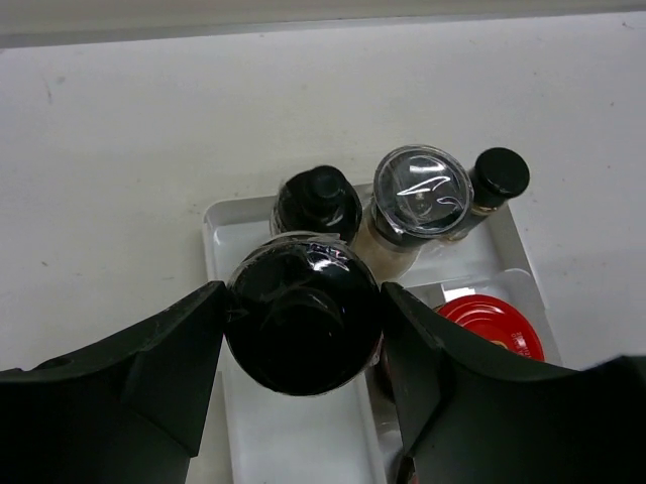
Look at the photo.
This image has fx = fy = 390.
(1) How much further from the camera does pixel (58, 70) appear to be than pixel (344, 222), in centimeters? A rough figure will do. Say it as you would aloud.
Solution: sixteen centimetres
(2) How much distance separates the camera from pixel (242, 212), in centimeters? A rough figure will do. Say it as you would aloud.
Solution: thirty-four centimetres
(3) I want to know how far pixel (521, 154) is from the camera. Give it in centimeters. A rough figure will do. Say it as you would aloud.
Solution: forty-two centimetres
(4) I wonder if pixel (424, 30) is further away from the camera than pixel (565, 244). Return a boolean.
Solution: true
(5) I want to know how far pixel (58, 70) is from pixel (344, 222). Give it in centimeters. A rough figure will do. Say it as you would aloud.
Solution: thirty-seven centimetres
